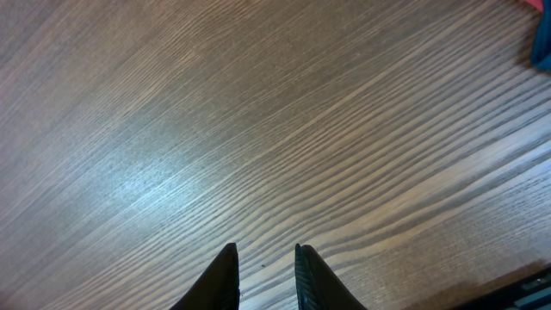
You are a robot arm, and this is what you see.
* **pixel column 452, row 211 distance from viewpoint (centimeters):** 26
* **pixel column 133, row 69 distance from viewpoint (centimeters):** 31
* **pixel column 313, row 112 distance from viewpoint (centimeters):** 27
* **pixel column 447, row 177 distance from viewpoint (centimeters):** 26
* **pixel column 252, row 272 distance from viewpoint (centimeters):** 31
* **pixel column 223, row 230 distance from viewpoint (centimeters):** 31
